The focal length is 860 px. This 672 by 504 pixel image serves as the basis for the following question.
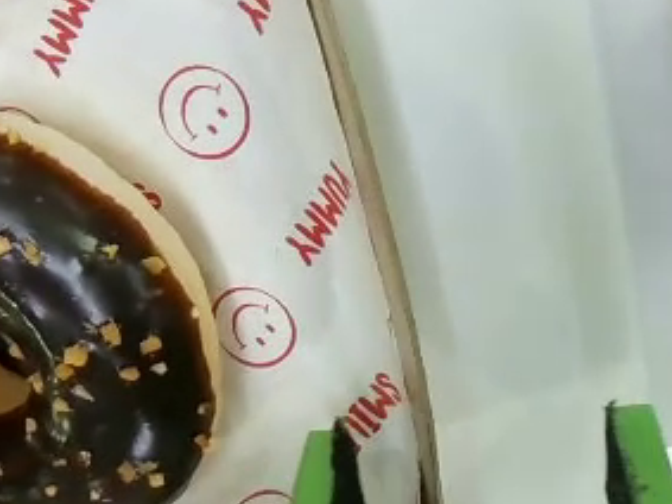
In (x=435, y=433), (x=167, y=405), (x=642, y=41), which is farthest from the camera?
(x=435, y=433)

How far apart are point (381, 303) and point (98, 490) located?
6.6cm

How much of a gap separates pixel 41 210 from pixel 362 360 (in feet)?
0.222

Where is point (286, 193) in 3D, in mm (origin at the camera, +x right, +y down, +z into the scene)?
(-9, -11, 156)

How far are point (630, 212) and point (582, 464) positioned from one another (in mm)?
57

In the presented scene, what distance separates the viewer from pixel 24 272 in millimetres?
142

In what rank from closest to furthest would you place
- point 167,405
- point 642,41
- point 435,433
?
point 642,41 → point 167,405 → point 435,433

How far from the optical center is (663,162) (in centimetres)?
13.8

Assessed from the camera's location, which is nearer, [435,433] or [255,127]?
[255,127]

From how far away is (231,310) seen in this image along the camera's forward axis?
17.1 centimetres

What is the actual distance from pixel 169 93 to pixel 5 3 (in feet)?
0.122

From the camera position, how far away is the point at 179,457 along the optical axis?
158 millimetres

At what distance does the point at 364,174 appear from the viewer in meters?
0.145

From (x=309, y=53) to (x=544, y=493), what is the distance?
0.102 metres

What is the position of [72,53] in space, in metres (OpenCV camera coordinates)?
(-0.049, -0.036, 0.152)

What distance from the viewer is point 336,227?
157 mm

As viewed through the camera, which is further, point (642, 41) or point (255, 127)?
point (255, 127)

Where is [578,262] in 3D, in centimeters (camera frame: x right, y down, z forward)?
(4.3, 0.2, 15.0)

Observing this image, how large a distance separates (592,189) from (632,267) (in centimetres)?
1.7

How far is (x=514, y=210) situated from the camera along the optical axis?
0.149 metres

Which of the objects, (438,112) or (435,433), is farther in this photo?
(435,433)

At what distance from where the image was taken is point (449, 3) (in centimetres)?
13.6

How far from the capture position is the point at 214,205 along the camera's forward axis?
161mm
